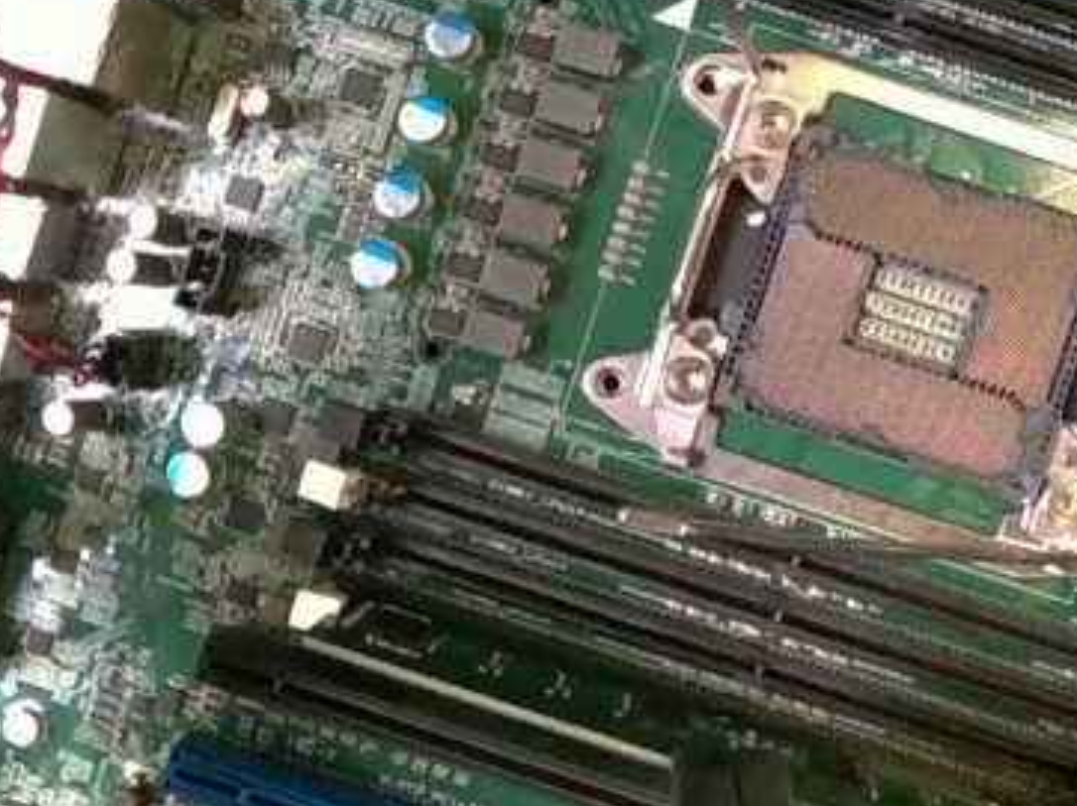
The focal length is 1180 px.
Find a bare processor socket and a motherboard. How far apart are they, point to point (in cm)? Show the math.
Bare processor socket: at (908, 316), depth: about 20.7 cm
Motherboard: at (438, 72), depth: about 20.9 cm
Gap across the image: about 9.4 cm
Depth gap = 20.9 - 20.7 = 0.2 cm
Distance = sqrt(gap across the image^2 + depth gap^2) = sqrt(9.4^2 + 0.2^2) = 9.4 cm
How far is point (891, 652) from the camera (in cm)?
20.5
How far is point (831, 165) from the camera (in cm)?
20.5
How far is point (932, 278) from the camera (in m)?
0.21
